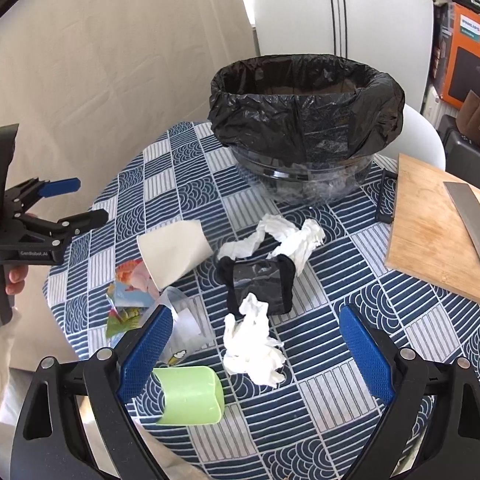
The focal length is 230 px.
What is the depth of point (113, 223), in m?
0.401
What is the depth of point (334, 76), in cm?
29.2
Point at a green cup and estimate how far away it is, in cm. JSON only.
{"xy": [189, 395], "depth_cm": 20.0}
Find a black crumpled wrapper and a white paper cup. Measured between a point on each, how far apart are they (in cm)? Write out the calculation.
Black crumpled wrapper: at (257, 284), depth ~ 22.5 cm
White paper cup: at (174, 253), depth ~ 27.8 cm
Offset across the image ~ 10.8 cm
Depth offset = 27.8 - 22.5 = 5.3 cm
Distance = sqrt(offset across the image**2 + depth offset**2) = sqrt(10.8**2 + 5.3**2) = 12.0 cm
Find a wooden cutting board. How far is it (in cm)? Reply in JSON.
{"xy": [438, 236], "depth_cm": 25.4}
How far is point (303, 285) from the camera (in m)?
0.279
